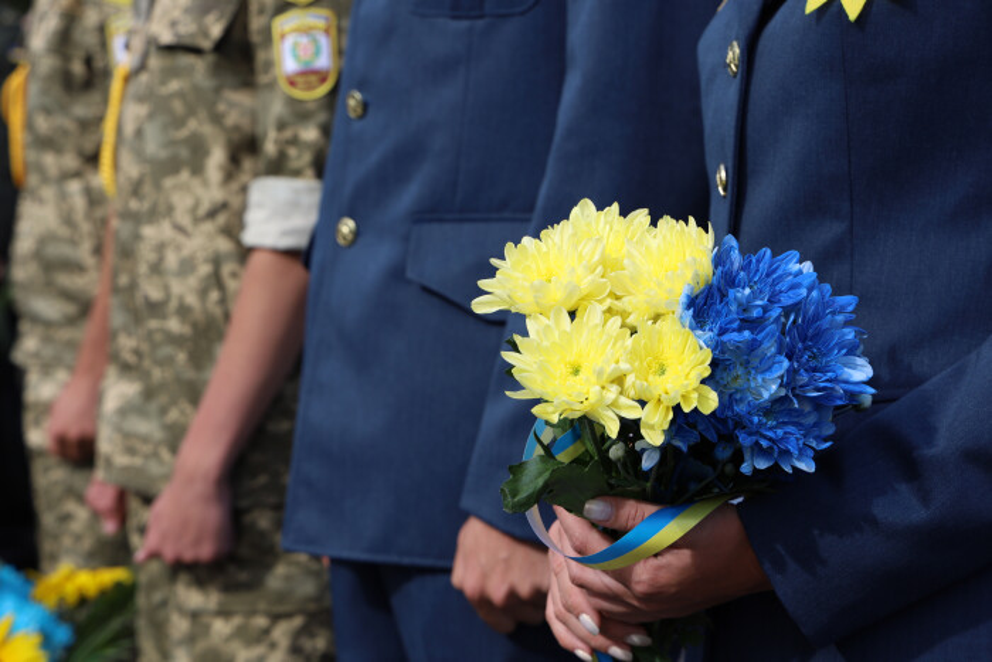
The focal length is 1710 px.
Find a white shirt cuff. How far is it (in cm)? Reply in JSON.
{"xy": [281, 213], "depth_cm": 164.3}
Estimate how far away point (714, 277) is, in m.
1.09
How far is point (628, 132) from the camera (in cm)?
132.6
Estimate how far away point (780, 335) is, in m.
1.08
